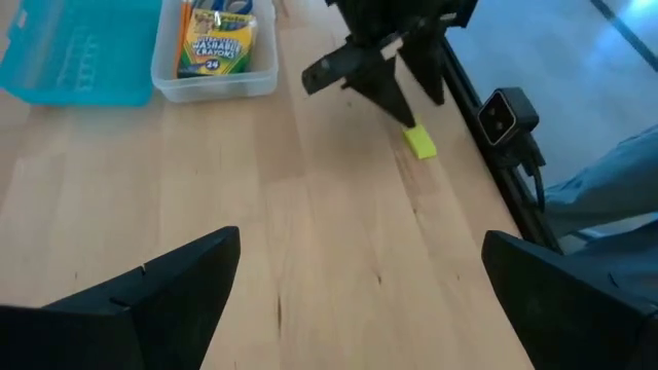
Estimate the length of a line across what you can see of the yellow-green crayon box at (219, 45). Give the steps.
Physical span ≈ 7.2 cm
Opposite edges: (184, 42), (251, 49)
Span in the image = √((251 - 184)² + (49 - 42)²) = 67 px
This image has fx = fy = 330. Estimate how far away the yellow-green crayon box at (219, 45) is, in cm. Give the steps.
Depth = focal length · physical span / span in the image = 330 · 7.2 / 67 = 35.5 cm
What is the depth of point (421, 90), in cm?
39.7
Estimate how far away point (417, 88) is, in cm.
39.9
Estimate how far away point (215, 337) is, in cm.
26.0
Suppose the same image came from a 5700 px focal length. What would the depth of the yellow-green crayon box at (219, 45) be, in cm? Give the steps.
Depth = focal length · physical span / span in the image = 5700 · 7.2 / 67 = 612.5 cm
